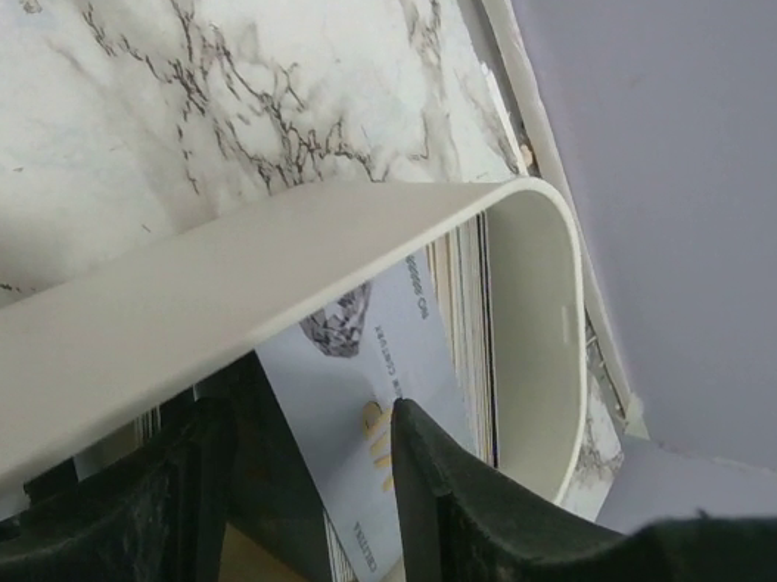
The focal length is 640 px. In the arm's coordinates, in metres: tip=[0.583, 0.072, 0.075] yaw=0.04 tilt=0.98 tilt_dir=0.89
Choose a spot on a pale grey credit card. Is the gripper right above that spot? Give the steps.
Pale grey credit card: pixel (360, 355)
Going straight down, the gripper lands at: (308, 410)
Error right in the image ≈ 0.010 m
Error up in the image ≈ 0.013 m
Image right, in the arm's axes = (cos(yaw), sin(yaw)) = (cos(0.04), sin(0.04)) = (0.999, 0.040)
Image up, in the arm's axes = (-sin(yaw), cos(yaw)) = (-0.040, 0.999)
Move = error right × image right + error up × image up = 0.010 × (0.999, 0.040) + 0.013 × (-0.040, 0.999) = (0.009, 0.013) m
Goal = tip + move = (0.583, 0.072) + (0.009, 0.013) = (0.592, 0.085) m
Distance to move = √(0.009² + 0.013²) = 0.016 m
Lined up (within 0.02 m)? 0.016 < 0.02, so yes
